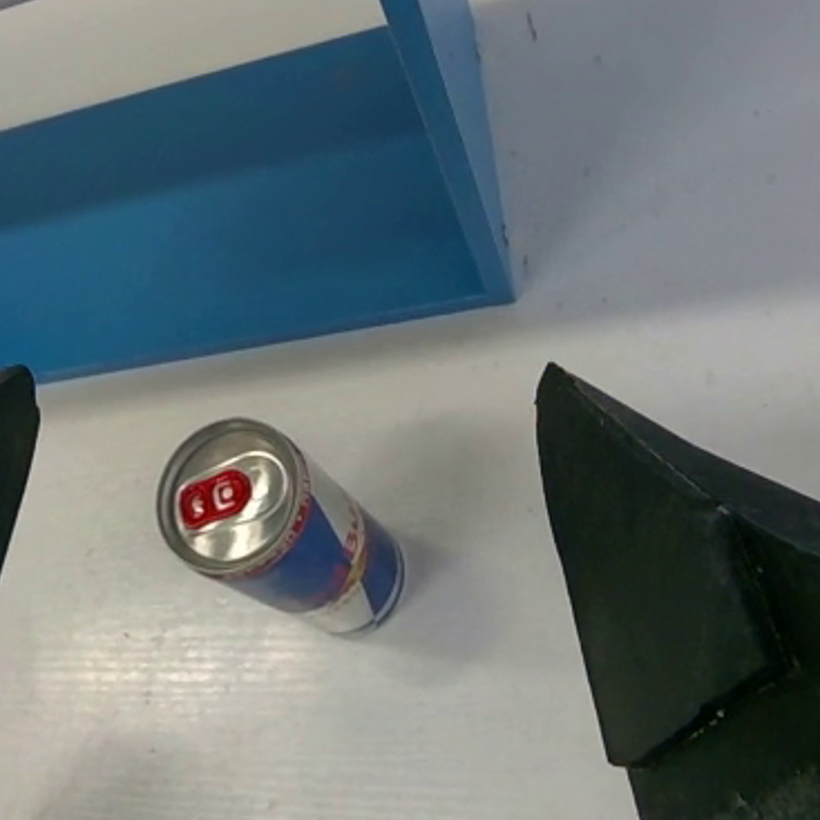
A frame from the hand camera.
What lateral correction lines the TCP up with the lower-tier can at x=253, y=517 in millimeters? Left by 14mm.
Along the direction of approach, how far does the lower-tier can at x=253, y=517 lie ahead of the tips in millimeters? 40mm.
